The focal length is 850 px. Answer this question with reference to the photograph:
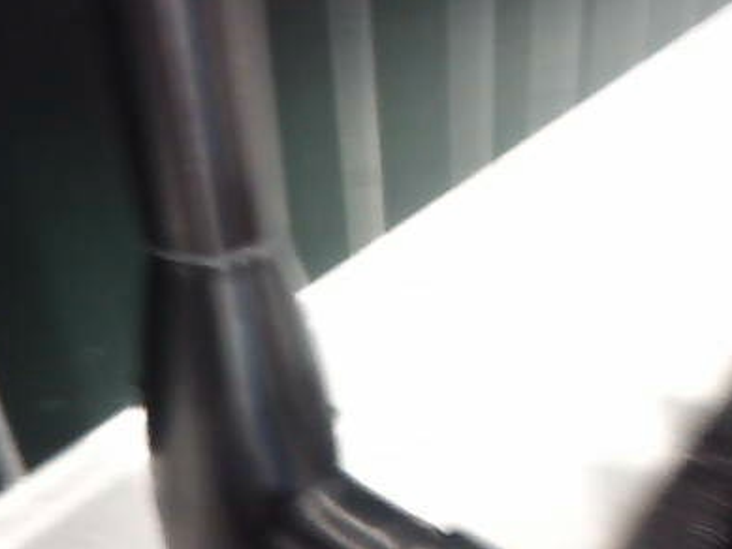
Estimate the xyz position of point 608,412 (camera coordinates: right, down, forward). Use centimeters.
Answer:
(9.4, 5.3, 32.5)

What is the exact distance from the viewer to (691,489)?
281 mm

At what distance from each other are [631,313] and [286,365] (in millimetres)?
262

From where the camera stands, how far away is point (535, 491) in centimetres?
29.1

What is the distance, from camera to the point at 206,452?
16.6cm

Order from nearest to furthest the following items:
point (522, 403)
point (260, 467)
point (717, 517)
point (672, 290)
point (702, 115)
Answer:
point (260, 467) → point (717, 517) → point (522, 403) → point (672, 290) → point (702, 115)

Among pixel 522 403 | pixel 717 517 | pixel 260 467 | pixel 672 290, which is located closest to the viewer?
pixel 260 467

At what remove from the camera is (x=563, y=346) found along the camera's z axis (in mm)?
365

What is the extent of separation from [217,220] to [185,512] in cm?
6.5

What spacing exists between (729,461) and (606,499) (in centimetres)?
4.6

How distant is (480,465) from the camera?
30.4cm

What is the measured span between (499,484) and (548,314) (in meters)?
0.114

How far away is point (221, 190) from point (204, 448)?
5.2 centimetres

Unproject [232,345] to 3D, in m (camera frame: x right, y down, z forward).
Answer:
(-0.025, 0.013, 0.158)

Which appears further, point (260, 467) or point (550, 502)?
point (550, 502)

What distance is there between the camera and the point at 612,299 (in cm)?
39.7

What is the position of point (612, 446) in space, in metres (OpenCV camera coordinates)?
(0.091, 0.063, 0.308)

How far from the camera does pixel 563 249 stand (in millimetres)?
435

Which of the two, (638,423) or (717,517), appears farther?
(638,423)

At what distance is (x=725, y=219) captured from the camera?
461 millimetres

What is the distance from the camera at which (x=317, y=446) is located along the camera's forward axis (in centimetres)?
16.8
